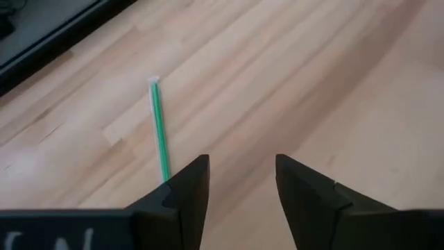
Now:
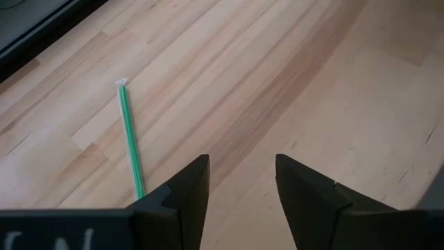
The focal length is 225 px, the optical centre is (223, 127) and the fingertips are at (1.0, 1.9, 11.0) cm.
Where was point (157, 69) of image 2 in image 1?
[191, 69]
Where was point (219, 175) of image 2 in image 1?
[253, 180]
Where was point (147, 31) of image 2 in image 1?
[182, 29]
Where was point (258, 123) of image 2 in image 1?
[295, 131]
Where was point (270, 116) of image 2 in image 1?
[308, 125]
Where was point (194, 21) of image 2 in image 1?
[232, 21]
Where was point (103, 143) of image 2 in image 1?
[133, 138]
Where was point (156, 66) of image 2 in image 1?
[190, 65]
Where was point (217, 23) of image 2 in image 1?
[256, 24]
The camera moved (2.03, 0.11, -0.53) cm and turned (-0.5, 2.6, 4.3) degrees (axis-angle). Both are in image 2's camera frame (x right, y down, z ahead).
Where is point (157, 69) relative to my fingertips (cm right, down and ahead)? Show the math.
In image 1: (191, 69)
Lens distortion: small
With the camera's turn undone = (191, 69) rotated by (0.5, -2.6, -4.3) degrees = (176, 69)
Parallax in x = 176 − 157 = 19 px
Pixels from centre = 176 − 223 = -47 px
Depth = (focal length × move right − pixels from centre × move ahead) ÷ parallax = (225 × 2.03 − (-47) × (-0.53)) ÷ 19 = (456.75 − 24.91) ÷ 19 = 431.84 ÷ 19 = 22.7 cm
Right of the camera = (x − centre x) × depth ÷ focal length = (157 − 223) × 22.7 ÷ 225 = -6.7 cm
Down from the camera = (y − centre y) × depth ÷ focal length = (69 − 127) × 22.7 ÷ 225 = -5.9 cm
From the fingertips = (right, down, depth) − fingertips = (-6.7, -5.9, 22.7) − (1.0, 1.9, 11.0) = (-7.7, -7.8, 11.7) cm
Would the fingertips close on that exact spot? no
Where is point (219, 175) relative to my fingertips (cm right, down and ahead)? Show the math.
In image 1: (253, 180)
Lens distortion: small
With the camera's turn undone = (253, 180) rotated by (0.5, -2.6, -4.3) degrees = (246, 176)
Parallax in x = 246 − 219 = 27 px
Pixels from centre = 246 − 223 = 23 px
Depth = (focal length × move right − pixels from centre × move ahead) ÷ parallax = (225 × 2.03 − 23 × (-0.53)) ÷ 27 = (456.75 − (-12.19)) ÷ 27 = 468.94 ÷ 27 = 17.4 cm
Right of the camera = (x − centre x) × depth ÷ focal length = (219 − 223) × 17.4 ÷ 225 = -0.3 cm
Down from the camera = (y − centre y) × depth ÷ focal length = (175 − 127) × 17.4 ÷ 225 = 3.7 cm
From the fingertips = (right, down, depth) − fingertips = (-0.3, 3.7, 17.4) − (1.0, 1.9, 11.0) = (-1.3, 1.8, 6.4) cm
Would the fingertips close on that exact spot? no
